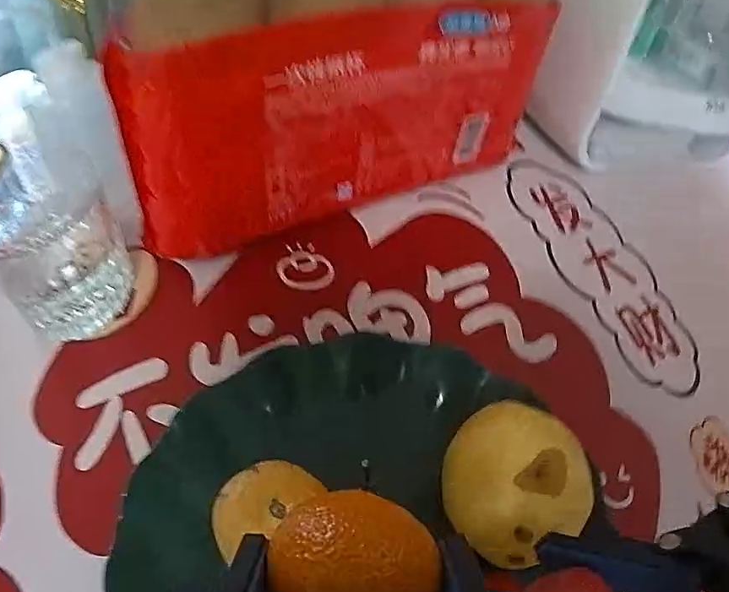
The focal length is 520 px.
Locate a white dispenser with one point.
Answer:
[679,25]

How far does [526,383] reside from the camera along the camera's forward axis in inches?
11.34

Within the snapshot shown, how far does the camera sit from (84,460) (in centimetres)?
23.4

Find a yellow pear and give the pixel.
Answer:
(519, 494)

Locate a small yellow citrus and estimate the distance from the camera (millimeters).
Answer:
(252,502), 179 millimeters

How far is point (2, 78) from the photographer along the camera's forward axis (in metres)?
0.28

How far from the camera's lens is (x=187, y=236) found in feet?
0.96

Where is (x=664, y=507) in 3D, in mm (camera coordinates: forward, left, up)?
(249, -179, -113)

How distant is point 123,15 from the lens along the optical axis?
18.8 cm

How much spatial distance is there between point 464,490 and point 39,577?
21.3 centimetres

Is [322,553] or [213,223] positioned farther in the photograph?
[213,223]

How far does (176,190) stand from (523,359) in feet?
0.71

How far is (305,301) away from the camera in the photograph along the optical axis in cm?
30.6

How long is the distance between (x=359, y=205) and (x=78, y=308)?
0.19 metres

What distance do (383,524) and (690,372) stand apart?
1.010 feet

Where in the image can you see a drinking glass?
[54,262]

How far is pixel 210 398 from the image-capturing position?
235 mm

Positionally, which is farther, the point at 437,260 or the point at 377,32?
the point at 437,260

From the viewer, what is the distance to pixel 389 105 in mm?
286

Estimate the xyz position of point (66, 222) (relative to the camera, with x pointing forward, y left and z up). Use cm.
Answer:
(23.9, 15.3, 4.6)

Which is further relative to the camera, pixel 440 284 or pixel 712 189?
pixel 712 189

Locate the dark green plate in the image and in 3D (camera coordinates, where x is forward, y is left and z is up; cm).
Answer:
(350, 397), at (25.0, 0.7, -4.9)
